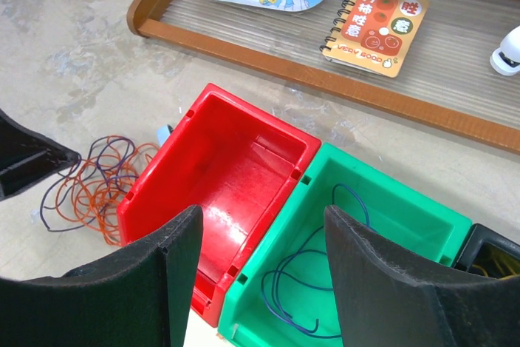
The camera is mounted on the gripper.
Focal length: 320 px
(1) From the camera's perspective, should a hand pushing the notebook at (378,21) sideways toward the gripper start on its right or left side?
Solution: Right
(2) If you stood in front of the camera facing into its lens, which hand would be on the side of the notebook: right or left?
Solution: Left
